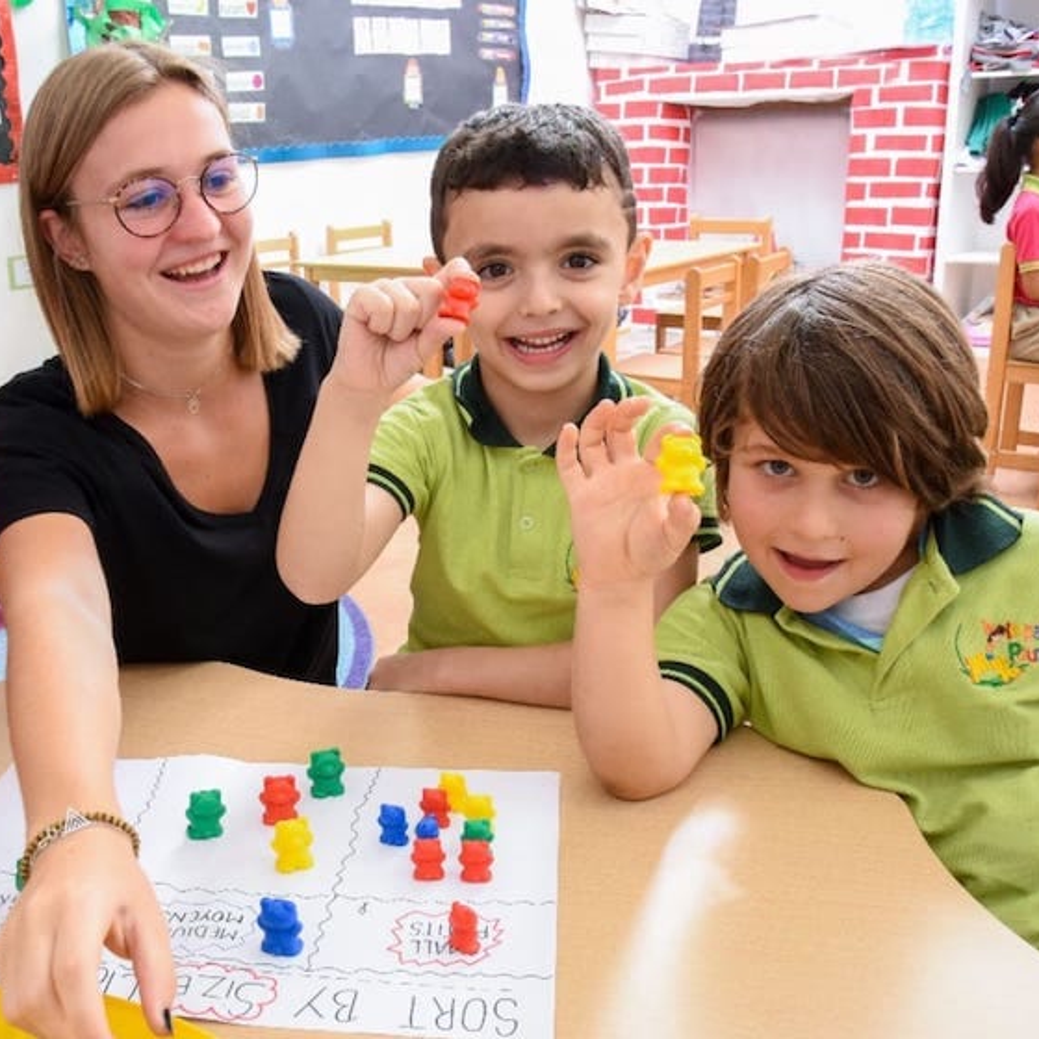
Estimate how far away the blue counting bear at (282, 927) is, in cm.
75.6
